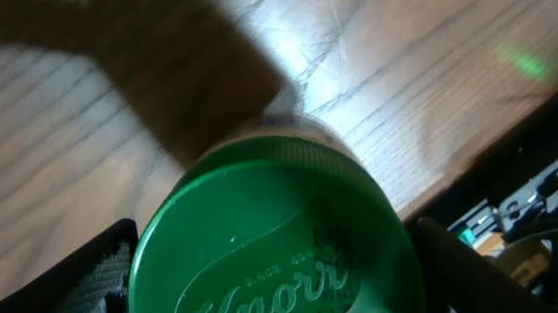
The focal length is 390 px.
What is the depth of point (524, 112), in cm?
25.1
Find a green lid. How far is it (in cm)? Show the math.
Position in the image: (274, 241)
Edges: (147, 227), (403, 227)
Size in the image = 403 - 147 = 256 px
Physical size ≈ 5.3 cm
Depth = focal length * physical size / size in the image = 390 * 5.3 / 256 = 8.1 cm
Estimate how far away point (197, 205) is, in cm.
8.1
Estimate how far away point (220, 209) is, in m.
0.082
